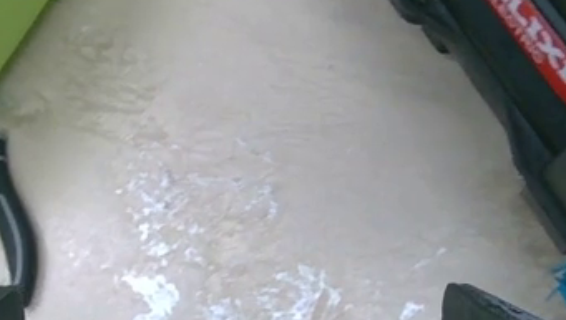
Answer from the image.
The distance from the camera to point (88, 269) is 40.0 cm.
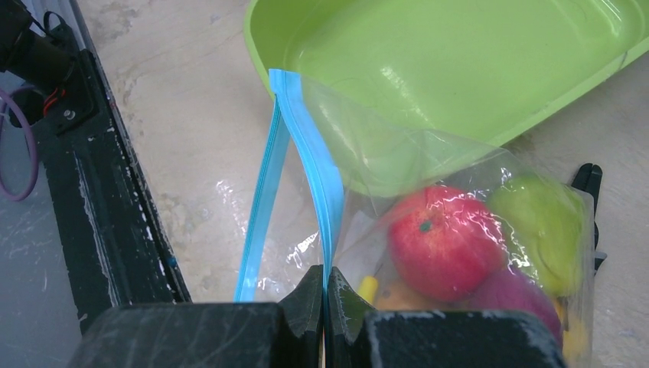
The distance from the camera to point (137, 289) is 36.3 cm.
